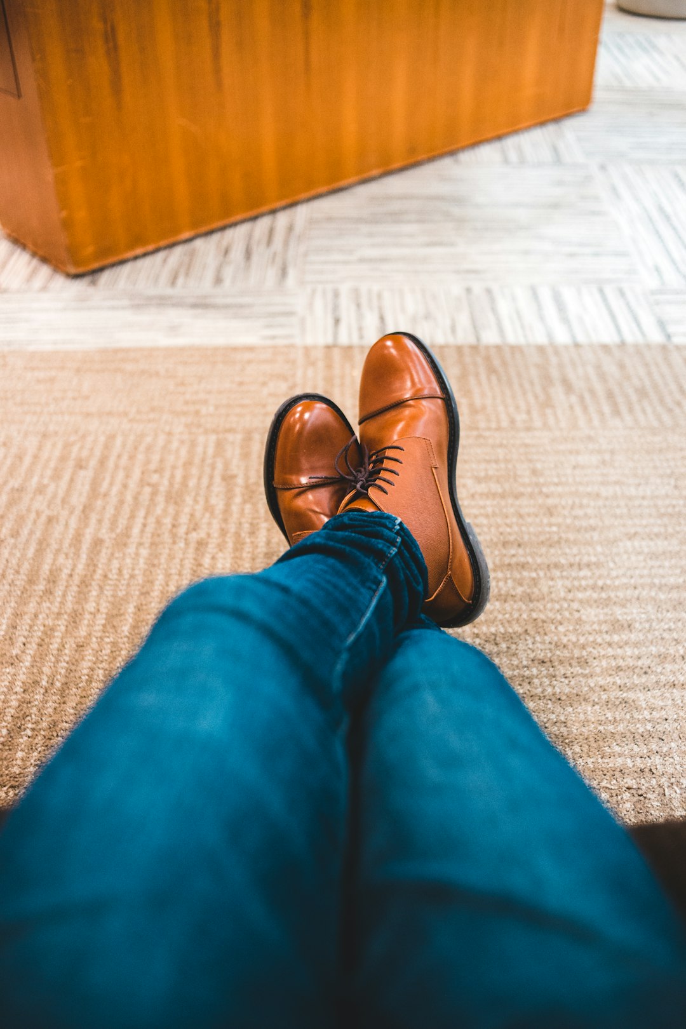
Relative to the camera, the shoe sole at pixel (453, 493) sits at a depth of 0.93 m.
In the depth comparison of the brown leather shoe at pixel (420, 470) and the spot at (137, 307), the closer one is the brown leather shoe at pixel (420, 470).
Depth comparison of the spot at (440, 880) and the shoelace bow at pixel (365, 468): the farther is the shoelace bow at pixel (365, 468).
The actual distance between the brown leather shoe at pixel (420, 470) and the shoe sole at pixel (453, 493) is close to 0.05 m.
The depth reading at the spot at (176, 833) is 0.49 m.
